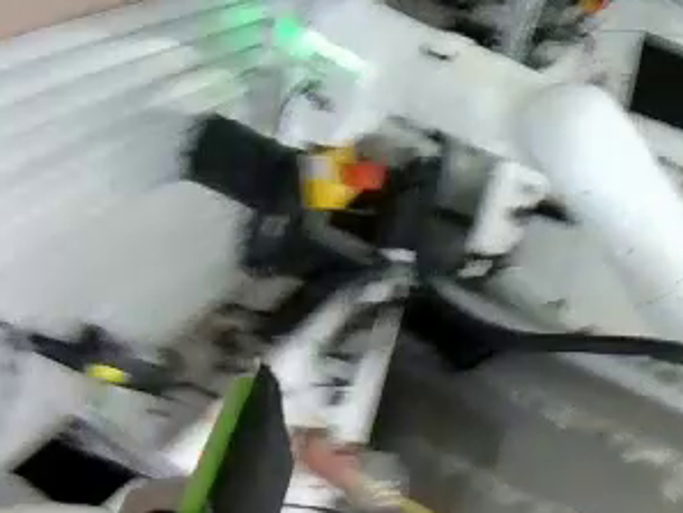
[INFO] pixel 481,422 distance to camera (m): 3.615
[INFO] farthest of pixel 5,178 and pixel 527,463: pixel 527,463
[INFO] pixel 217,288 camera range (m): 1.054
